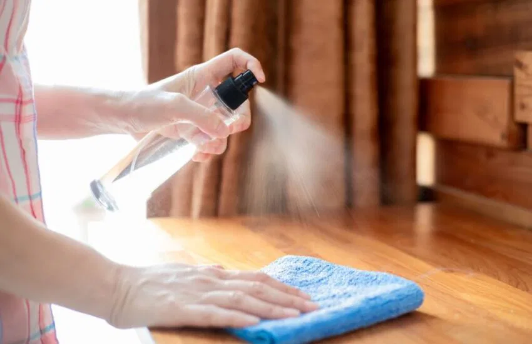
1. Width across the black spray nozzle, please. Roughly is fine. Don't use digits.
three centimetres
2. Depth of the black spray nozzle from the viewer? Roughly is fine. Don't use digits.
ninety-nine centimetres
